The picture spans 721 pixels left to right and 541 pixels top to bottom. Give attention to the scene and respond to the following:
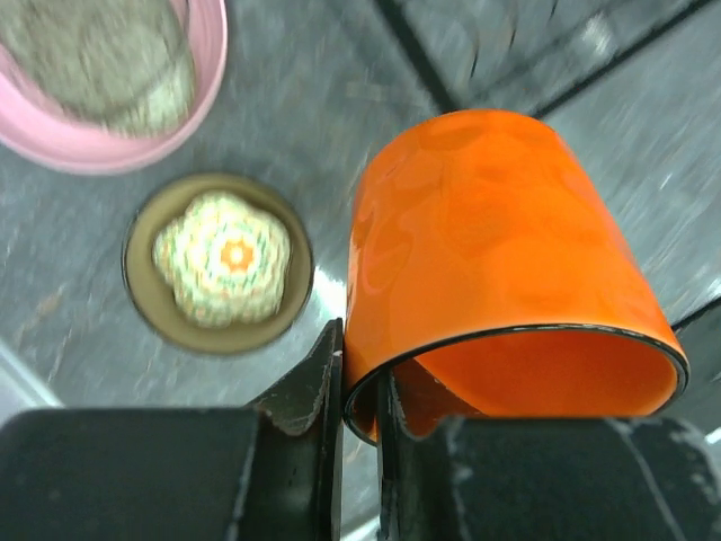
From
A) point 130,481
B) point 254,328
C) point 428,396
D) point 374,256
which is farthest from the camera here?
point 254,328

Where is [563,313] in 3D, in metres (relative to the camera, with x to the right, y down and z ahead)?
(0.038, 0.008, 0.084)

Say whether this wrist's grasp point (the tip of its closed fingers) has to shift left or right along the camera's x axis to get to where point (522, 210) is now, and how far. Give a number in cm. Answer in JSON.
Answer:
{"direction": "right", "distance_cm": 3.8}

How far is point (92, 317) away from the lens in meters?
0.368

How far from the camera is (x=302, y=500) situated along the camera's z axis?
0.195ft

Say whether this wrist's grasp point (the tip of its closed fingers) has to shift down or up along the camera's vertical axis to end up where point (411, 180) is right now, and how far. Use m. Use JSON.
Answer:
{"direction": "up", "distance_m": 0.044}

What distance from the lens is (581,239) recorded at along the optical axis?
0.099m

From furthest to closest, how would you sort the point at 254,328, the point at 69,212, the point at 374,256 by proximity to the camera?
the point at 69,212, the point at 254,328, the point at 374,256

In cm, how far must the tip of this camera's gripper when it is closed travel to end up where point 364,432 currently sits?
3.7

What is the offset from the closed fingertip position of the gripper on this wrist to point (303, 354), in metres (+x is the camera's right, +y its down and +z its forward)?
(-0.054, 0.053, 0.239)

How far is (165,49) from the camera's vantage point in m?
0.317

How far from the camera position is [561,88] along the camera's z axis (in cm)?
35.6

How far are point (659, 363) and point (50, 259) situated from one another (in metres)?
0.415

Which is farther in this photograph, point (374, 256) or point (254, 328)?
point (254, 328)

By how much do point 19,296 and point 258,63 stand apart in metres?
0.273

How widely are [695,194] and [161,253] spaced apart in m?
0.445

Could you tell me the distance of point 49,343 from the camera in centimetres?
37.1

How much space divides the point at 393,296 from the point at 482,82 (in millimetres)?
305

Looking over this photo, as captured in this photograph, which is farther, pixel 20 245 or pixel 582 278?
pixel 20 245

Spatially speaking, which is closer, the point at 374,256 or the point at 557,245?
the point at 557,245

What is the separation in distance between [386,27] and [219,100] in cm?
14.1

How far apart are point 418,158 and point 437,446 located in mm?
104

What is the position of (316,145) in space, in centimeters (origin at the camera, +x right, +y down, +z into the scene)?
(-4.1, -10.1, 35.3)

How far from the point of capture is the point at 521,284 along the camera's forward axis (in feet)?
0.291

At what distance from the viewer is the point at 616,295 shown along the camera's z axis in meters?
0.091

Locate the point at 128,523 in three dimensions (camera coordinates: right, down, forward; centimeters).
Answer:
(-1.6, 1.7, 2.9)

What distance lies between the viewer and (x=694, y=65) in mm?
360
